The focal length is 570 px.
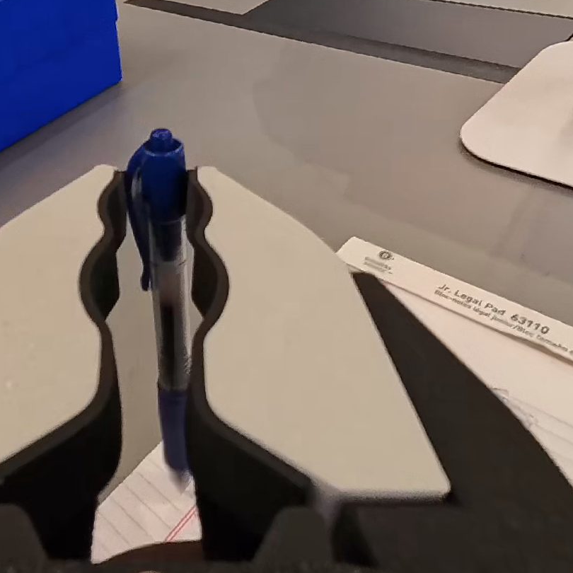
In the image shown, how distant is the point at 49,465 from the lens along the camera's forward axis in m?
0.065

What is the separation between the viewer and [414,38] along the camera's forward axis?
18.19 inches

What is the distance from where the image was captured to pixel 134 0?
0.571m

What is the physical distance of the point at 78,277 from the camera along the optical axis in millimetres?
88

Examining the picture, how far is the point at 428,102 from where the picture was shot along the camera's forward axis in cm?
39.5

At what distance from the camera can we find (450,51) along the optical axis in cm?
44.4

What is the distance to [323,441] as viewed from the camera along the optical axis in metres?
0.073
